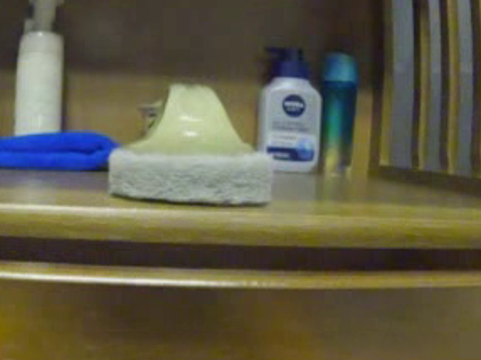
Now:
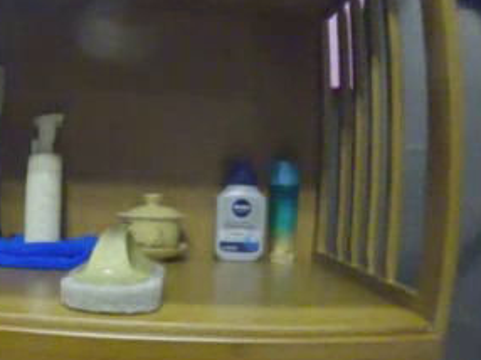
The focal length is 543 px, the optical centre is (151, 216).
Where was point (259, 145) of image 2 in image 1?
[308, 38]
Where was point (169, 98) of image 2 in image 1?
out of view
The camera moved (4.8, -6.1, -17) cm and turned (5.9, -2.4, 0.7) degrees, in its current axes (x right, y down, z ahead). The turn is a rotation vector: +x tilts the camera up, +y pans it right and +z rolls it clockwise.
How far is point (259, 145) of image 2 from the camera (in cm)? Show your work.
Match in image 1: (308, 38)
Lens distortion: too large to triangulate
Estimated depth: about 75.1 cm
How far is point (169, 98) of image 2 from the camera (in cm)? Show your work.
Match in image 1: out of view, so can't triangulate
Estimated depth: about 75.4 cm
